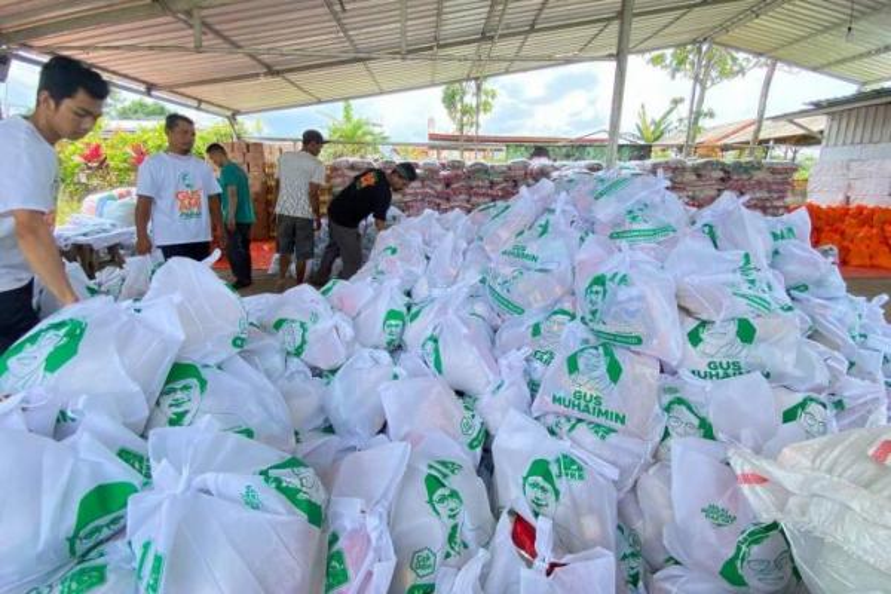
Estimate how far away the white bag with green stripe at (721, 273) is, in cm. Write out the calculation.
Opposite edges: (665, 264), (792, 309)
Physical size ≈ 37.3 cm
Apparent size = √((792 − 665)² + (309 − 264)²) = 135 px
Focal length ≈ 530 px
Depth = focal length × physical size ÷ apparent size = 530 × 37.3 ÷ 135 = 146.4 cm
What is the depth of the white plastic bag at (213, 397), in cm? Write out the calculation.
Opposite edges: (150, 414), (295, 438)
Physical size ≈ 31.6 cm
Apparent size = √((295 − 150)² + (438 − 414)²) = 147 px
Depth = focal length × physical size ÷ apparent size = 530 × 31.6 ÷ 147 = 113.9 cm
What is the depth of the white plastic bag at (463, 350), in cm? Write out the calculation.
Opposite edges: (432, 326), (495, 383)
Physical size ≈ 23.4 cm
Apparent size = √((495 − 432)² + (383 − 326)²) = 85 px
Depth = focal length × physical size ÷ apparent size = 530 × 23.4 ÷ 85 = 145.9 cm
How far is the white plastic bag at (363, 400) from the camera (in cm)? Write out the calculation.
Opposite edges: (377, 348), (347, 440)
Physical size ≈ 24.7 cm
Apparent size = √((377 − 347)² + (440 − 348)²) = 97 px
Depth = focal length × physical size ÷ apparent size = 530 × 24.7 ÷ 97 = 135.0 cm
